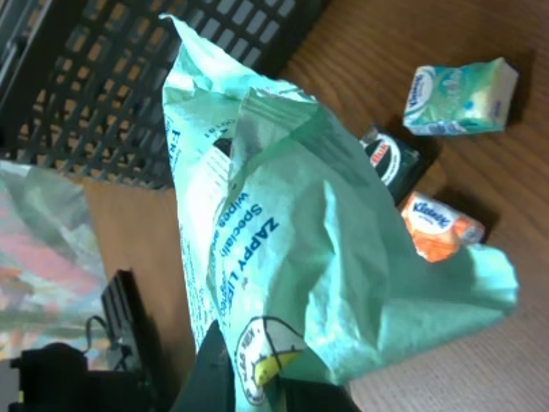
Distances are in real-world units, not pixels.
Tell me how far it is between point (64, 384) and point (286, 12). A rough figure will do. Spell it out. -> Forty-seven centimetres
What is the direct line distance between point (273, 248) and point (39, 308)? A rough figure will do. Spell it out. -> One hundred twenty centimetres
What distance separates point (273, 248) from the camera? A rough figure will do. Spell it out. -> Eight centimetres
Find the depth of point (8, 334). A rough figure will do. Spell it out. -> One hundred nine centimetres
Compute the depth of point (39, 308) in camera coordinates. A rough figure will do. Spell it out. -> One hundred nine centimetres
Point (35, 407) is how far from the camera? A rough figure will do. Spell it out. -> Forty-two centimetres
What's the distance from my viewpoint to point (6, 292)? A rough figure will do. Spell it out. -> One hundred two centimetres
